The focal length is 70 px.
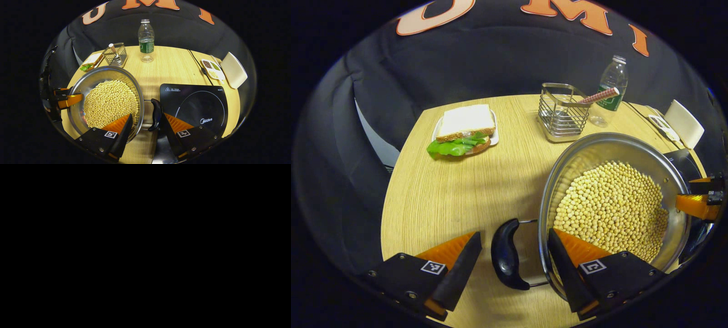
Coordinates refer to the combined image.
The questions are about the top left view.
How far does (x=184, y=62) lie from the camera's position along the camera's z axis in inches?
12.31

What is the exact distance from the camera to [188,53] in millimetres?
373

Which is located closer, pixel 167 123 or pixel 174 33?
pixel 167 123

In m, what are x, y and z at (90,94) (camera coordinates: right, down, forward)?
(-0.196, 0.040, 0.197)

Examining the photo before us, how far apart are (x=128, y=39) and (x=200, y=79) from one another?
54.3 centimetres

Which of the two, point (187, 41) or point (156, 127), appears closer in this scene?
point (156, 127)

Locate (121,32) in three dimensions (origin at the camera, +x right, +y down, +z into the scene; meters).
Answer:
(-0.178, -0.419, 0.374)

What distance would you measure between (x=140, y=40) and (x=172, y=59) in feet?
0.619

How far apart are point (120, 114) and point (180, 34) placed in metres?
0.592

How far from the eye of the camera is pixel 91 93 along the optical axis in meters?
0.200

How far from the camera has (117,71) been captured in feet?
0.632

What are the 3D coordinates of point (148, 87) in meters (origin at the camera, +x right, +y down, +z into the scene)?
(0.008, 0.016, 0.235)

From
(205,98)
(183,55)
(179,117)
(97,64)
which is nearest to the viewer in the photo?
(179,117)

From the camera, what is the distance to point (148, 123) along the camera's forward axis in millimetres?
167

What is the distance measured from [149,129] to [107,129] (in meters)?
0.085

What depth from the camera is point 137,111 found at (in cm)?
15.7

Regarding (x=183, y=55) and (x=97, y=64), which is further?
(x=183, y=55)

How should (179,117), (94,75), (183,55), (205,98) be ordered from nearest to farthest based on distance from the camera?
(179,117) → (205,98) → (94,75) → (183,55)

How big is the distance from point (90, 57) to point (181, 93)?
1.556 feet

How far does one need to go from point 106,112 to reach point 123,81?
118 mm

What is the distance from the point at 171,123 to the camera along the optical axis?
0.316 ft

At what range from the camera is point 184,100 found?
0.522 ft

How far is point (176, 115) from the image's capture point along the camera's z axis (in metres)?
0.138
